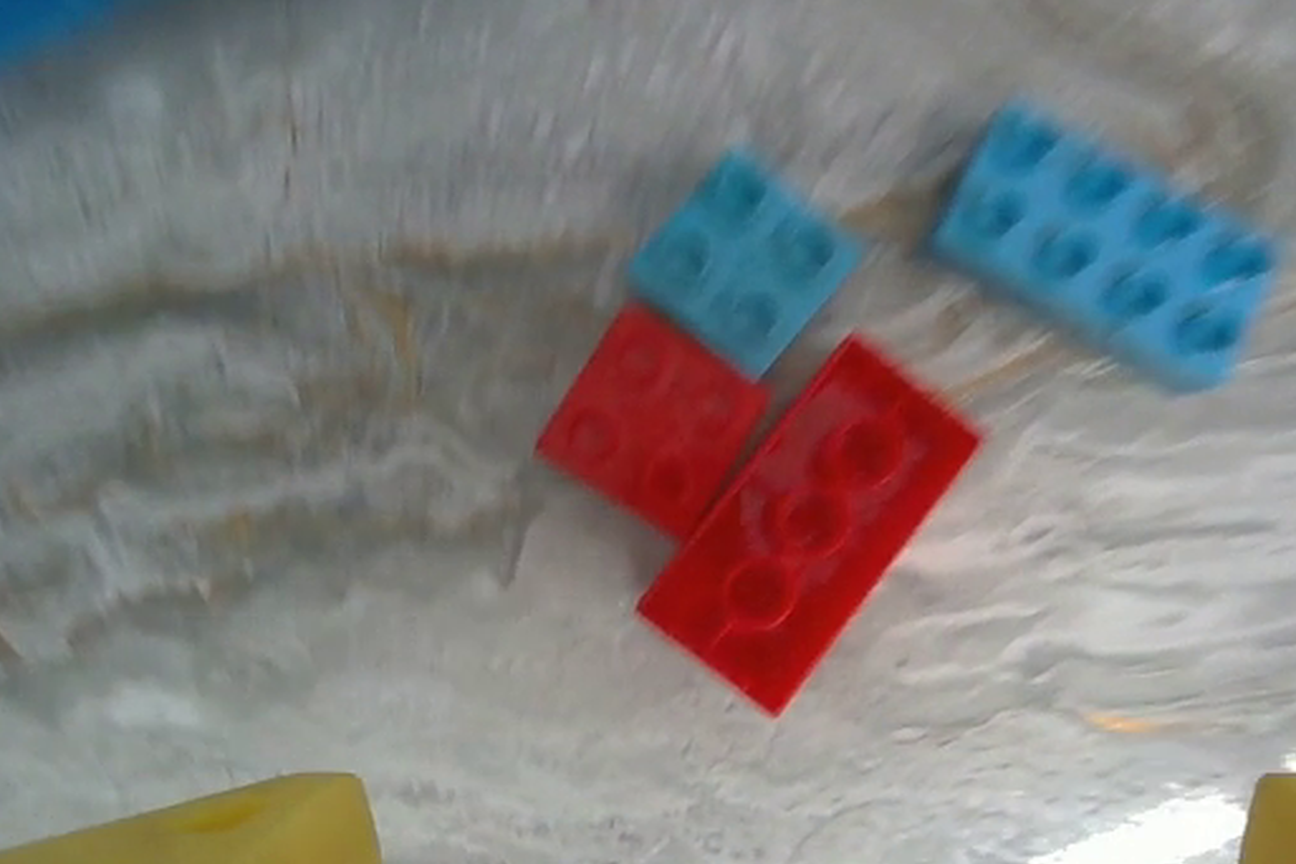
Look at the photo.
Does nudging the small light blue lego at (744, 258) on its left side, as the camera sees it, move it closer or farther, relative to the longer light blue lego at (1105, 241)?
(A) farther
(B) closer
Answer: (B)
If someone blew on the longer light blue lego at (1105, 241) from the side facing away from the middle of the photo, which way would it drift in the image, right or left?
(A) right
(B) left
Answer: (B)
